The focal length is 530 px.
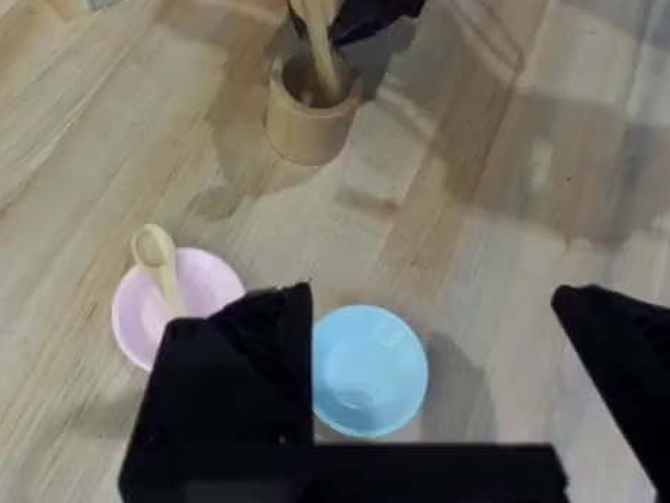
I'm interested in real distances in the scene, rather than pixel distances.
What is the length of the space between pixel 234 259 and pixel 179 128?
105 mm

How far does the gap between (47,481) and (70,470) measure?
0.041 feet

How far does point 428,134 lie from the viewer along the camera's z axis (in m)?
0.402

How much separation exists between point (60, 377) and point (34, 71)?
0.217 metres

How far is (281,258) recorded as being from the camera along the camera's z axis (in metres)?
0.348

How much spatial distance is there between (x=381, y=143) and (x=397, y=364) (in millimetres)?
162

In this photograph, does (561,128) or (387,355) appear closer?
(387,355)

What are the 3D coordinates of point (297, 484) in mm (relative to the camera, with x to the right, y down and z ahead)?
(-8, 48, 108)

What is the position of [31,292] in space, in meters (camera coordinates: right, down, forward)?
(-0.184, 0.025, 0.313)

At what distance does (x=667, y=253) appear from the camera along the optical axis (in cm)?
39.8

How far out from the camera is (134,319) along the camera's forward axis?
310 mm

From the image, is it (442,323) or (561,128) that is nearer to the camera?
(442,323)

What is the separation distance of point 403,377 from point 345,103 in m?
0.173

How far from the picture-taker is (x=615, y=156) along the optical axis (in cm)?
42.3

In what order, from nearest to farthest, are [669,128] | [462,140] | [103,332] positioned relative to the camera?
[103,332]
[462,140]
[669,128]

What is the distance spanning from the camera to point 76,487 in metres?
0.280

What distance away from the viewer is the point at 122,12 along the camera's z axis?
39.6 cm

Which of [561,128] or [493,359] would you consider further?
[561,128]

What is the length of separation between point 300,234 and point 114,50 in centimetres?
19.6

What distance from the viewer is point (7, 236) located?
32.2 centimetres

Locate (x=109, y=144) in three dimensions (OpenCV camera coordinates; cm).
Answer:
(-15.3, -7.3, 35.6)

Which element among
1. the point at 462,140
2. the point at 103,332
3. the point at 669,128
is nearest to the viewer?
the point at 103,332

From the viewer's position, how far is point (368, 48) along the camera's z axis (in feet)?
1.384
